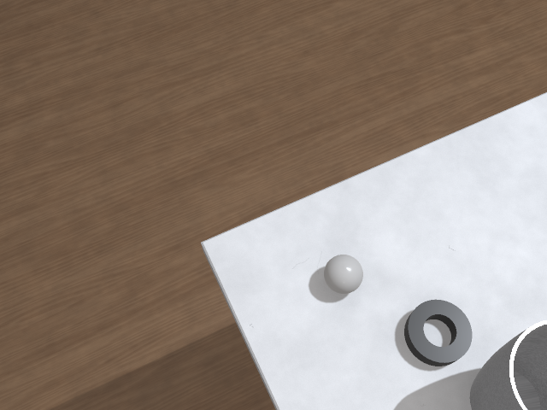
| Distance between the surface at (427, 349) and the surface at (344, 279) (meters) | 0.103 metres |
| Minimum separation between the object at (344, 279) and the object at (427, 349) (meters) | 0.057 metres |
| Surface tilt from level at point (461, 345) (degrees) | 0° |
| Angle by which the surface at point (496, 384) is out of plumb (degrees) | 2° |
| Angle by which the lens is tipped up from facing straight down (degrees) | 26° |
